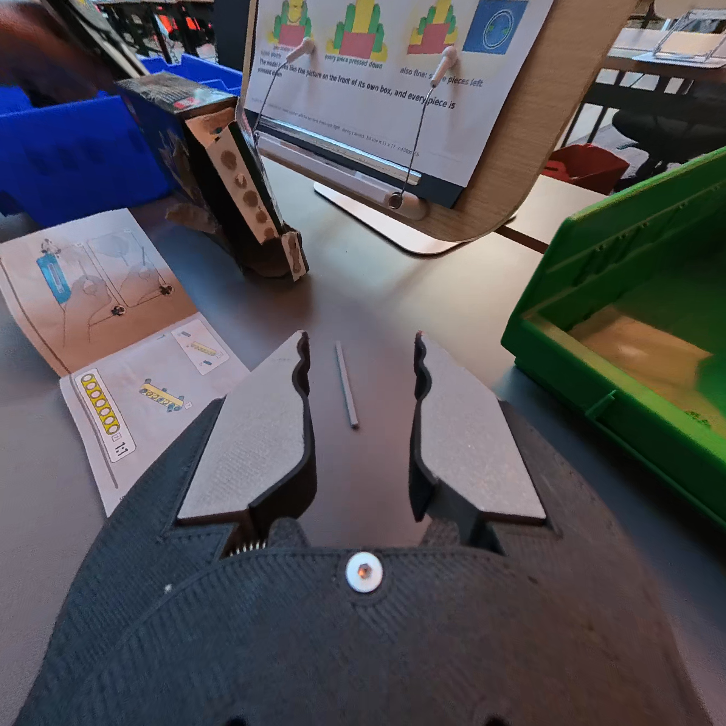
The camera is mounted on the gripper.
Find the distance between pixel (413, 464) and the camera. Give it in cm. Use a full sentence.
The range from the camera to pixel (413, 464) is 7.7 cm.
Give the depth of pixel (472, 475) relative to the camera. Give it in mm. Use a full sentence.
Looking through the camera, pixel (472, 475) is about 70 mm away.
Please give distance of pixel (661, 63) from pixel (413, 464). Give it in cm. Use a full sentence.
The distance separating pixel (661, 63) and pixel (413, 464) is roughly 151.6 cm.
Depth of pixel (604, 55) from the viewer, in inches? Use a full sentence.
From where the picture was taken, pixel (604, 55) is about 6.3 in away.
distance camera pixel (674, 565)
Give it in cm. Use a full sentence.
The camera is separated from pixel (674, 565) by 14.4 cm.
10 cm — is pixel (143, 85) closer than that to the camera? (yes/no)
No.
